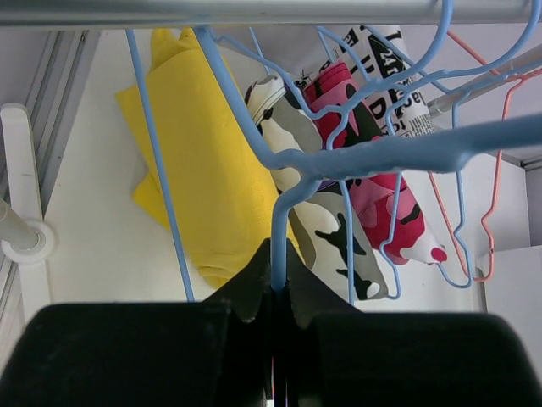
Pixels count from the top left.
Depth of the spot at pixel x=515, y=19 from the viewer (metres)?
Around 0.166 metres

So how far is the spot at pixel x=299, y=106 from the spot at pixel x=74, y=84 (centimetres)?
Around 38.0 centimetres

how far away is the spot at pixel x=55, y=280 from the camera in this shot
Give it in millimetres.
Around 442 millimetres

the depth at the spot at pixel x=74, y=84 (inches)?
Around 20.0 inches

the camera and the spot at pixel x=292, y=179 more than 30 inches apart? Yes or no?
No

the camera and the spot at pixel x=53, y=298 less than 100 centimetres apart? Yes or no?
Yes

